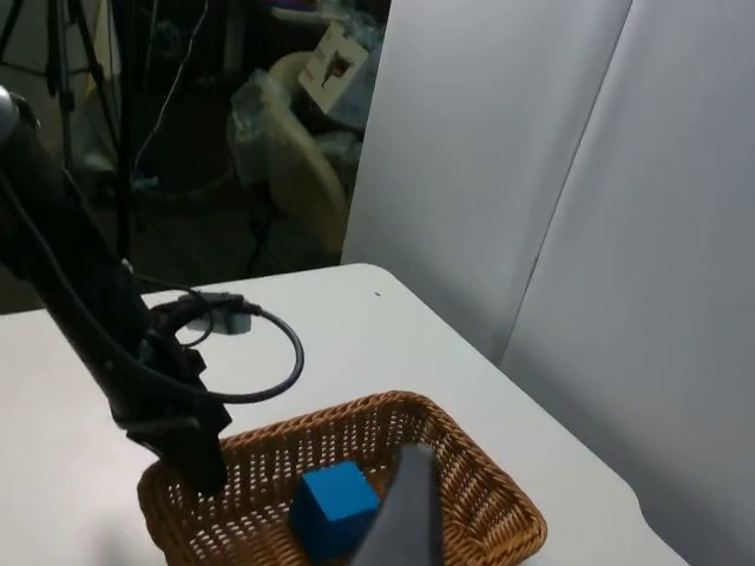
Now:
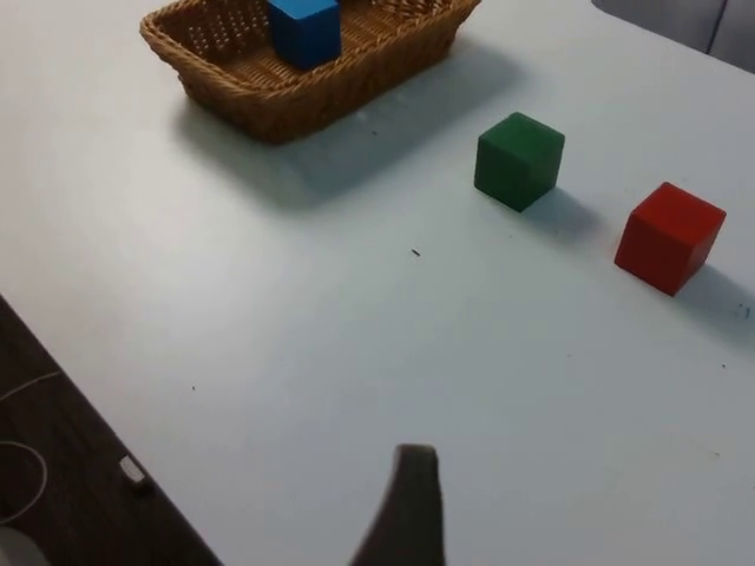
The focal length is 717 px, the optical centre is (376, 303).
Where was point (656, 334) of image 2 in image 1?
out of view
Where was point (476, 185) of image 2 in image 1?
out of view
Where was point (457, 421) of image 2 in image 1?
out of view
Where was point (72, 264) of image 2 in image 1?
out of view
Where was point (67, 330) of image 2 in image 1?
out of view
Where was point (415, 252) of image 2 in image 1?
out of view
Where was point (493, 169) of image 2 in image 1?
out of view
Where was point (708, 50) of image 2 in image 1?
out of view
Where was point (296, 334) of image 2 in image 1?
out of view
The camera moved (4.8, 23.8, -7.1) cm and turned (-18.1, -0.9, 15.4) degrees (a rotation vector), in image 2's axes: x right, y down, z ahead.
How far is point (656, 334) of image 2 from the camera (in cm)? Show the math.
Same point in image 1: out of view, so can't triangulate
Estimated depth ~ 50.2 cm
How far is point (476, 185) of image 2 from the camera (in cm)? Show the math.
Same point in image 1: out of view, so can't triangulate
Estimated depth ~ 60.4 cm
